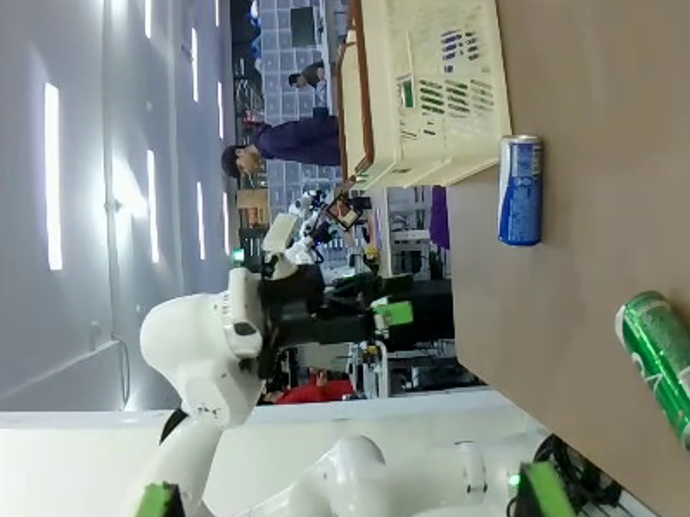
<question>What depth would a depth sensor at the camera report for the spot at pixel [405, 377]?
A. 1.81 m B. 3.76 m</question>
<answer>B.</answer>
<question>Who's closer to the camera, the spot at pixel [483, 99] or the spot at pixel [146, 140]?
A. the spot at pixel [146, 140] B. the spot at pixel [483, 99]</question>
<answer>B.</answer>
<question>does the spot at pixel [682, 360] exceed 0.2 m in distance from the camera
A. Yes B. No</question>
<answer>A.</answer>
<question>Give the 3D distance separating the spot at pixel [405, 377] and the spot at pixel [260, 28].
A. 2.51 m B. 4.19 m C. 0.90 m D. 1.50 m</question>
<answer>B.</answer>
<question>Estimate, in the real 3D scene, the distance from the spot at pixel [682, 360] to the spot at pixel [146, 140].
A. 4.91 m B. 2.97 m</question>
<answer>A.</answer>
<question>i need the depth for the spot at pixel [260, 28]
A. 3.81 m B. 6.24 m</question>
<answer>B.</answer>
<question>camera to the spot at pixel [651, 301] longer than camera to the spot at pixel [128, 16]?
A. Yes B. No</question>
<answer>B.</answer>
